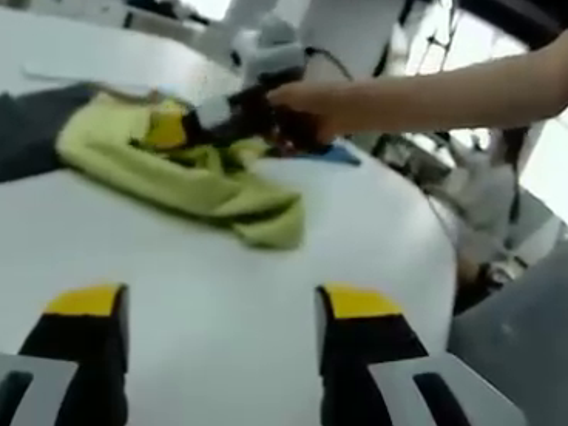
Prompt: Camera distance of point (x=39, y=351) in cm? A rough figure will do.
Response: 6

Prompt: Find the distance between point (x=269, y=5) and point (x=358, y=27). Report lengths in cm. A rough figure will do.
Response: 140

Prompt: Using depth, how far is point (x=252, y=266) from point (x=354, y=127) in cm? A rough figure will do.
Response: 18

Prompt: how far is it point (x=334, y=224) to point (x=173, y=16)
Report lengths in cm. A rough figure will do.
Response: 272

